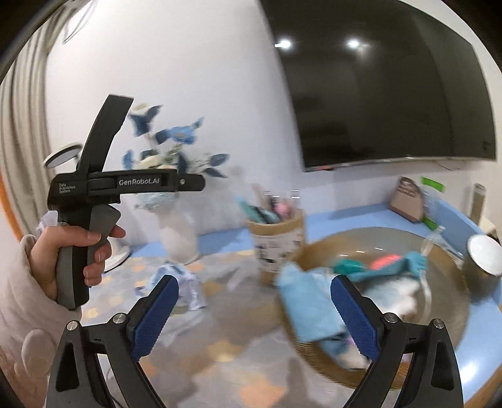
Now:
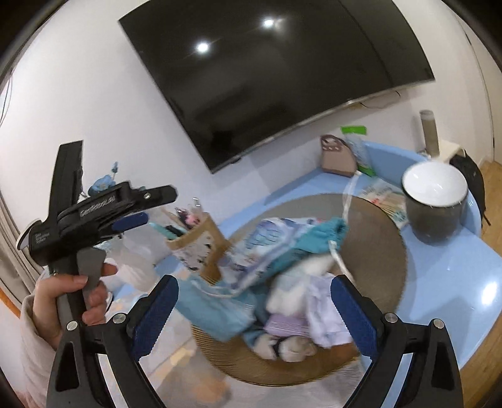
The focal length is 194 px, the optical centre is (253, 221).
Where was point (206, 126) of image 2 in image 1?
[316, 124]
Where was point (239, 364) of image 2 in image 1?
[328, 372]
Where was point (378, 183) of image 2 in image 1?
[438, 238]
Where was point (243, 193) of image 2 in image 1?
[313, 201]
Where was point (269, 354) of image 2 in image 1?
[357, 364]
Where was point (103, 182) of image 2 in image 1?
[181, 132]
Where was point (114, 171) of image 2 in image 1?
[196, 125]
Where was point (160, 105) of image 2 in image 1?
[266, 83]
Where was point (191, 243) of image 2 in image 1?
[282, 234]
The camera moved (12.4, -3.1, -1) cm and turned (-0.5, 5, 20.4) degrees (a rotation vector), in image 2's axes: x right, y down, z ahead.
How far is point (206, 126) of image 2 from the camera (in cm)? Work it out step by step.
Match in image 1: (316, 124)
Lens distortion: too large to triangulate
Depth ~ 37.7 cm
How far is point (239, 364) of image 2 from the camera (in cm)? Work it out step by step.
Match in image 1: (328, 372)
Lens distortion: too large to triangulate
Depth ~ 15.8 cm
